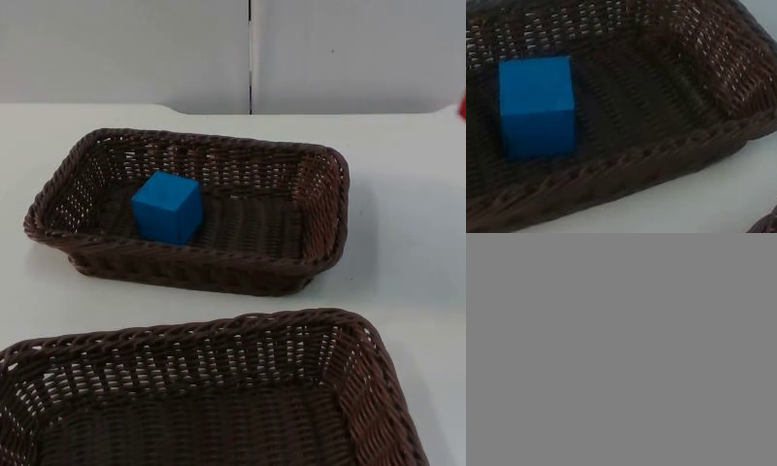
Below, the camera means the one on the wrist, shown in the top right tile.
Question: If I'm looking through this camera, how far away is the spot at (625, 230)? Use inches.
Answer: 19.7 in

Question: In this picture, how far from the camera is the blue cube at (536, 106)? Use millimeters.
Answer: 478 mm

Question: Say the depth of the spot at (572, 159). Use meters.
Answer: 0.517 m

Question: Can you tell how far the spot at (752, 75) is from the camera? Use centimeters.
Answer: 53.6 cm

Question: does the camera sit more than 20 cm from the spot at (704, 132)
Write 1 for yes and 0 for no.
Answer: 1

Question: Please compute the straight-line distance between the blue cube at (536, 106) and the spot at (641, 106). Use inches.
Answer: 4.2 in

